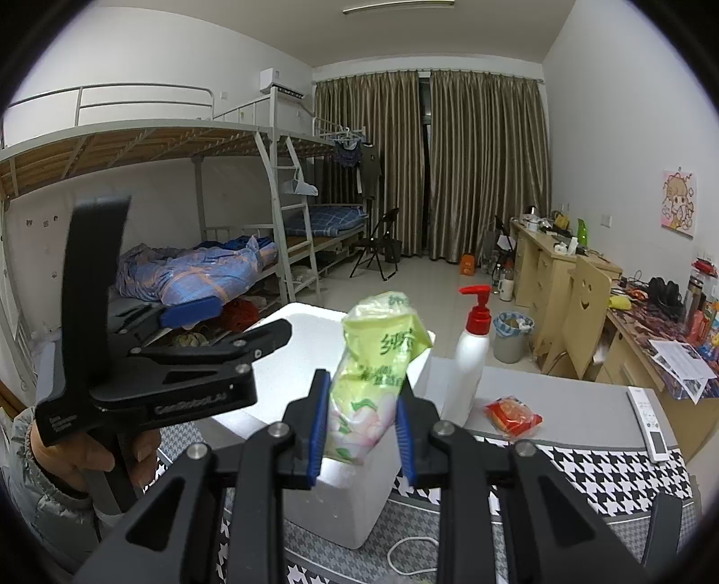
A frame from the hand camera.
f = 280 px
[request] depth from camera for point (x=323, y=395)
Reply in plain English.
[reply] Its depth is about 10 centimeters.
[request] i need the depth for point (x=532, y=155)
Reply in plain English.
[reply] Estimated at 259 centimeters.
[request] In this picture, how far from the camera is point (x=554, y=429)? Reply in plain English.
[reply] Estimated at 30 centimeters.
